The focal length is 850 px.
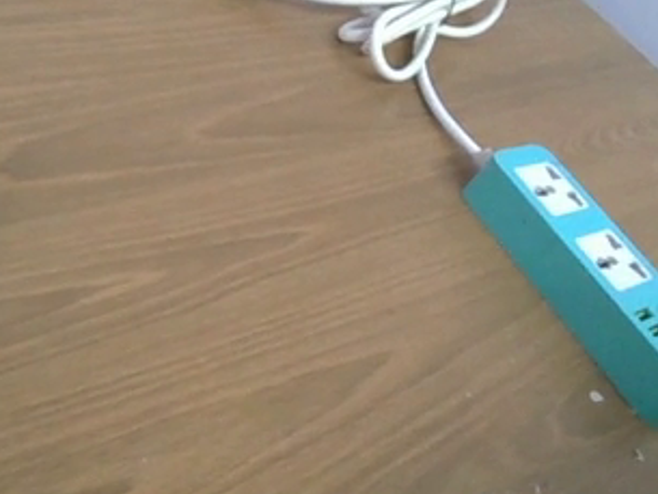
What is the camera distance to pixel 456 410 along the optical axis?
0.373 metres

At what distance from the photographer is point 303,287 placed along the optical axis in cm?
38.0

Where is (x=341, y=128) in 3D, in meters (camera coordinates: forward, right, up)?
(0.473, 0.006, 0.065)

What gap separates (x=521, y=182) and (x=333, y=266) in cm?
12.2

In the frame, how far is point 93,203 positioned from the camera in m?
0.356

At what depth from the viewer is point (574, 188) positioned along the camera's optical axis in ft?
1.567

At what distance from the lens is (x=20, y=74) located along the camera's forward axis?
387mm

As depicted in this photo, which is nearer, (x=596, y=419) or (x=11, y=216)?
(x=11, y=216)

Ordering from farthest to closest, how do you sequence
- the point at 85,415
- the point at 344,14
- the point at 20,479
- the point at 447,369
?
the point at 344,14
the point at 447,369
the point at 85,415
the point at 20,479

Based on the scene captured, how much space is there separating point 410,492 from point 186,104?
0.218m

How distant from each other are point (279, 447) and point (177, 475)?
0.142ft

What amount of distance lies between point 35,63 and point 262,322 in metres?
0.171

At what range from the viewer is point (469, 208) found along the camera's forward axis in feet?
1.562

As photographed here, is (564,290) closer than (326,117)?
Yes

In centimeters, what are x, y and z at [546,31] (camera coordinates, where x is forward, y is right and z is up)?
(67.7, 16.6, 16.6)

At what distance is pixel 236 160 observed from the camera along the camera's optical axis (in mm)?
416

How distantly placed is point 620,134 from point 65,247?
0.421 m

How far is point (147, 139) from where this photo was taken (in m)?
0.397

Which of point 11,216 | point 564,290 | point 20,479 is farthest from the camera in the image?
point 564,290

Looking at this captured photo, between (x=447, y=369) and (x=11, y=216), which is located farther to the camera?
(x=447, y=369)

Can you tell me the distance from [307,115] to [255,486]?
0.747 feet

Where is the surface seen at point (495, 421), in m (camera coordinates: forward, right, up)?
(0.379, 0.072, -0.077)

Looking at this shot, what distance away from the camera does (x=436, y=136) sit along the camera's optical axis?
20.01 inches
